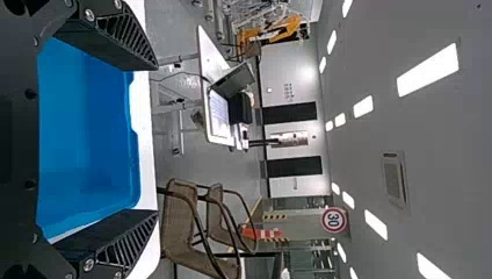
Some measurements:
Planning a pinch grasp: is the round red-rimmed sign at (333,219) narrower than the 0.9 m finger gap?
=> Yep.
